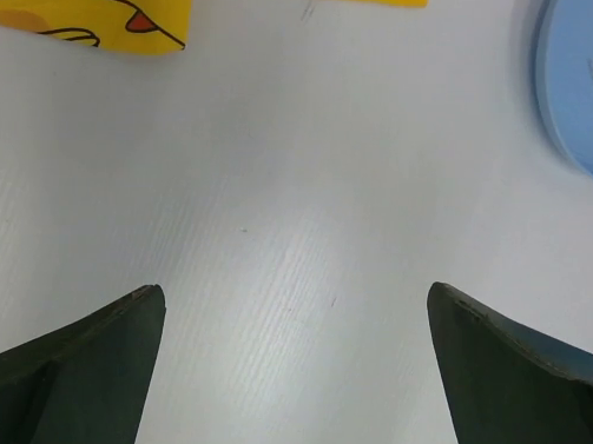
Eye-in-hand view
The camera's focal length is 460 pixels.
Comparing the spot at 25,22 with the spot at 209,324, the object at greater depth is the spot at 209,324.
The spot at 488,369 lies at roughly 101 millimeters from the camera.
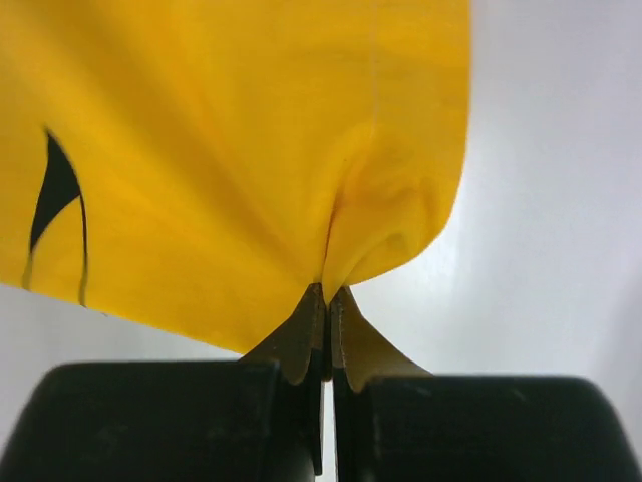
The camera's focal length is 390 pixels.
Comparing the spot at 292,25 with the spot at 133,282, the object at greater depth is the spot at 133,282.
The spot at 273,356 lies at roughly 80 millimeters from the camera.
